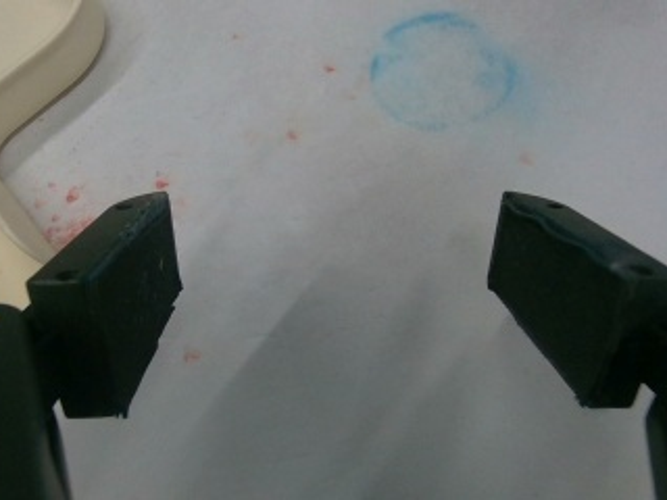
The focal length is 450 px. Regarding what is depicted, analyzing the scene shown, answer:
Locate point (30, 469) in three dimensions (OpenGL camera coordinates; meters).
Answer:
(-0.033, -0.024, -0.047)

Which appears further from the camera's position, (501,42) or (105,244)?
(501,42)

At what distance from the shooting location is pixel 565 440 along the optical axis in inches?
4.13

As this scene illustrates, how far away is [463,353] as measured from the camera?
11.5cm

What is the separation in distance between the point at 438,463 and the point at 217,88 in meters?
0.136

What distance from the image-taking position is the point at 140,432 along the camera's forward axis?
116 millimetres

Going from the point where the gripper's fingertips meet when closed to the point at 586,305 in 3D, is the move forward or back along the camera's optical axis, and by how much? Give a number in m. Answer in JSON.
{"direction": "back", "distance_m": 0.031}

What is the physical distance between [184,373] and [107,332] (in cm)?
5.2

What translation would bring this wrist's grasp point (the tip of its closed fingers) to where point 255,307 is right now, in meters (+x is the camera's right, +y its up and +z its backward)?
(-0.021, -0.021, -0.018)

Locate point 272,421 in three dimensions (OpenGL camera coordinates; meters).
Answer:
(-0.016, -0.043, -0.113)

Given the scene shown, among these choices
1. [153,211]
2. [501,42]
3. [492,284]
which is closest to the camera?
[153,211]

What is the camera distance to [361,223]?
132 mm

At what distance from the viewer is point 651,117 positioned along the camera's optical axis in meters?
0.133

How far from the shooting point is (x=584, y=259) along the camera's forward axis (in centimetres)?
7.6

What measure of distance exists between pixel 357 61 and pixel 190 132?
0.062 metres

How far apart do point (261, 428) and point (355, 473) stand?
1.00 inches

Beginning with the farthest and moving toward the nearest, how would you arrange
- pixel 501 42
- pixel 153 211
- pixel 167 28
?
1. pixel 167 28
2. pixel 501 42
3. pixel 153 211

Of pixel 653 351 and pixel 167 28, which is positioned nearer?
pixel 653 351

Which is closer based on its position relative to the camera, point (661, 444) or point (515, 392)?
point (661, 444)

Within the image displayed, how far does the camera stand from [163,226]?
0.322ft

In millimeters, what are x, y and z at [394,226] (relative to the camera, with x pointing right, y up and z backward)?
(17, 7, -130)

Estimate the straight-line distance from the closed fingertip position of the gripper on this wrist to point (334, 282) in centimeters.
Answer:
2.3

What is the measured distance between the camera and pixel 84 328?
71 mm

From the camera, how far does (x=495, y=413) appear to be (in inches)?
4.27

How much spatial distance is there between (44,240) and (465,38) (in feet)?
0.500

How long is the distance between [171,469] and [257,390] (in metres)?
0.029

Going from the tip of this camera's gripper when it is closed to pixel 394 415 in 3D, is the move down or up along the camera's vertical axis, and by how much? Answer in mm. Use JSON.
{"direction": "down", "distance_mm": 45}
